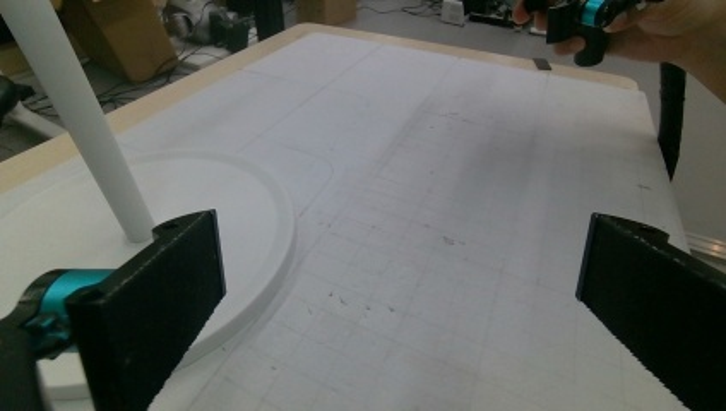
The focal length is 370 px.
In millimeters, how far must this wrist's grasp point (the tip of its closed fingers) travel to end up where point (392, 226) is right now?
169

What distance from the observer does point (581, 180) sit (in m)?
0.335

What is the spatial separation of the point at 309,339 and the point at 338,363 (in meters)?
0.022

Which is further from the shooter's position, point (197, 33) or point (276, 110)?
point (197, 33)

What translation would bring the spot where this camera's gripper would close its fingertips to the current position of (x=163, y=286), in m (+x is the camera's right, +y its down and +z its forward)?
(-0.048, 0.008, -0.043)

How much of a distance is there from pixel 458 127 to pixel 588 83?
24.7 centimetres

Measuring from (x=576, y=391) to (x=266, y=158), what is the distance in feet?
0.952

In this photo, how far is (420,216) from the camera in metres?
0.292

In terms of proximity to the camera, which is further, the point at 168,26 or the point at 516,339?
the point at 168,26

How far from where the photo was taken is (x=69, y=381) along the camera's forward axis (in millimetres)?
178

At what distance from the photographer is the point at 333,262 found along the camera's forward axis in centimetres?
25.4

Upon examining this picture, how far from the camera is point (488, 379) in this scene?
197 millimetres

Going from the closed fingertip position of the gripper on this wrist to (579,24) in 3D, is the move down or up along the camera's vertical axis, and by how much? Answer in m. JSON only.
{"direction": "up", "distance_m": 0.119}

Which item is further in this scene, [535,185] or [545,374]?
[535,185]

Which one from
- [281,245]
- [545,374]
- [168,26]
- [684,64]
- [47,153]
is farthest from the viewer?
[168,26]

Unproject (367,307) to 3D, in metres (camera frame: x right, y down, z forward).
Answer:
(0.002, 0.062, 0.228)

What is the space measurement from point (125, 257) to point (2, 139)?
5.959ft

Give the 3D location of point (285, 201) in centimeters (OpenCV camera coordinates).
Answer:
(-6.0, -0.3, 28.5)

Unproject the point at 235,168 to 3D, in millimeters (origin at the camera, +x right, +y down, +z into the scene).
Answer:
(-109, -32, 317)

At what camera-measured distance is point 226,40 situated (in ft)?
6.827

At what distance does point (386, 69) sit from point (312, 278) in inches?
14.56

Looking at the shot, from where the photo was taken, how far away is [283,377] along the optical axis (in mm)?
194

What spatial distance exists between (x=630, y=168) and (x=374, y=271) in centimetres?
28.0

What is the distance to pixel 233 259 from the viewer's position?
0.240 meters

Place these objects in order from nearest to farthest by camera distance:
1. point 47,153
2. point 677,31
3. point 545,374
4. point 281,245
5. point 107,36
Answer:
1. point 545,374
2. point 281,245
3. point 677,31
4. point 47,153
5. point 107,36

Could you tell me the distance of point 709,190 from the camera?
134.8cm

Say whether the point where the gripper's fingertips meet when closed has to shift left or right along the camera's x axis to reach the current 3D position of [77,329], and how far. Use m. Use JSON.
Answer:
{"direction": "left", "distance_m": 0.053}
